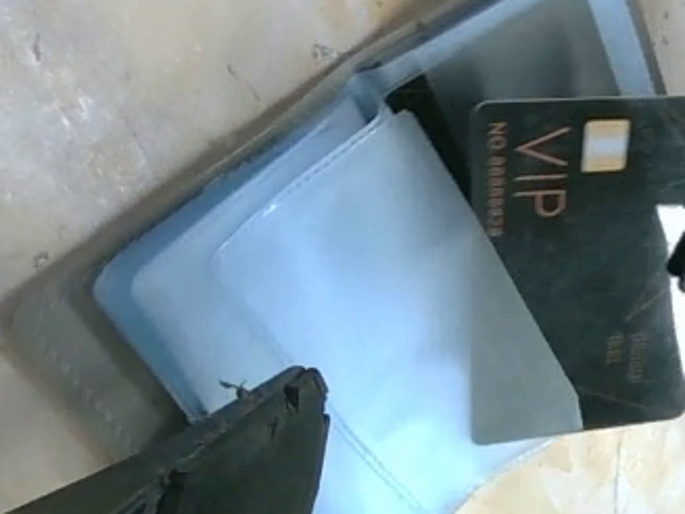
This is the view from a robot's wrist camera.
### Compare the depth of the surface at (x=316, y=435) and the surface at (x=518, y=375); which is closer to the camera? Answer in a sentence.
I'd say the surface at (x=316, y=435).

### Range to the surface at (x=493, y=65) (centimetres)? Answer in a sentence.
I'd say 19.3 cm.

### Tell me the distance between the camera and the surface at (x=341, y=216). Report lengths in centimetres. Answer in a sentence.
The surface at (x=341, y=216) sits about 18.0 cm away.

